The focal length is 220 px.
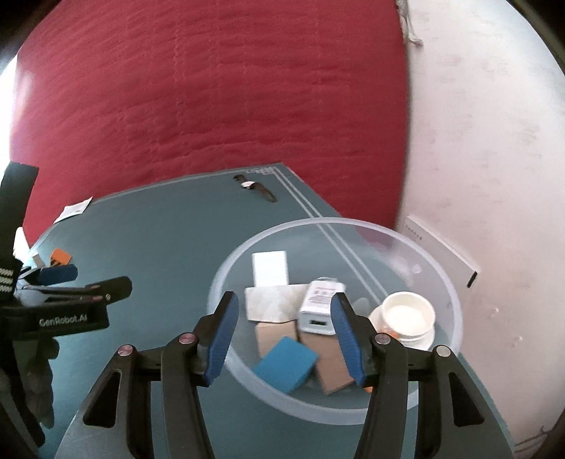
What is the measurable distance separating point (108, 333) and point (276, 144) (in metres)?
0.611

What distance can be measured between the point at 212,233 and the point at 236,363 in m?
0.225

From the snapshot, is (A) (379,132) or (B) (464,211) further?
(A) (379,132)

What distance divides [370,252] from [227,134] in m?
0.511

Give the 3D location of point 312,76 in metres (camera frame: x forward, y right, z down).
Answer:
(0.514, 0.088, -0.490)

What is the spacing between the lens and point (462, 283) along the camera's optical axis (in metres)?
0.542

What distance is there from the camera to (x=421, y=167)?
68.1 centimetres

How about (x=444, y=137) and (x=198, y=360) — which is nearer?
(x=198, y=360)

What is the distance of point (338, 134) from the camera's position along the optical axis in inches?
24.85

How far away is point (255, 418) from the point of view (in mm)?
110

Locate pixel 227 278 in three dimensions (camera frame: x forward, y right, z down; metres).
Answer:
(0.188, -0.049, 0.035)

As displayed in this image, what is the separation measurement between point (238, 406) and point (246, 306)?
0.296 ft

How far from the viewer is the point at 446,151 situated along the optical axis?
53.7 cm

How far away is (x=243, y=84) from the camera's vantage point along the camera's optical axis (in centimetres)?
49.0

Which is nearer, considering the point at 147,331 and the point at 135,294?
the point at 147,331

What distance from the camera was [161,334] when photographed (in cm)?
16.4

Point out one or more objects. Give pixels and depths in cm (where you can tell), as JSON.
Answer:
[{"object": "white cup", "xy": [410, 314], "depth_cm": 16.0}, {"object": "clear plastic bowl", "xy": [443, 282]}, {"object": "white charger", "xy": [318, 304], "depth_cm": 15.4}, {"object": "white box", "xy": [270, 268], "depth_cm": 19.6}, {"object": "blue block", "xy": [286, 364], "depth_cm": 13.1}]

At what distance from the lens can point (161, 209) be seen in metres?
0.390
